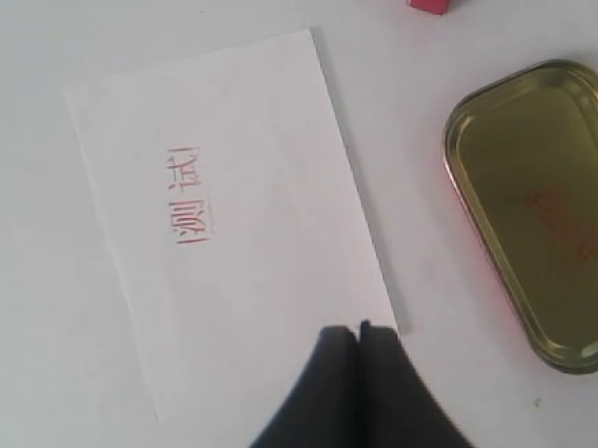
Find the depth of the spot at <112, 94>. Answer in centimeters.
around 28.7 centimeters
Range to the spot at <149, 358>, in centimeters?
around 28.3 centimeters
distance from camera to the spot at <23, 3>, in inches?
around 11.3 inches
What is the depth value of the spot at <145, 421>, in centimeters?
around 28.2 centimeters
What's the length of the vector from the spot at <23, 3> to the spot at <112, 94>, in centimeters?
around 5.2 centimeters
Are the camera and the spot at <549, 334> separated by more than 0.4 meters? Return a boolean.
false
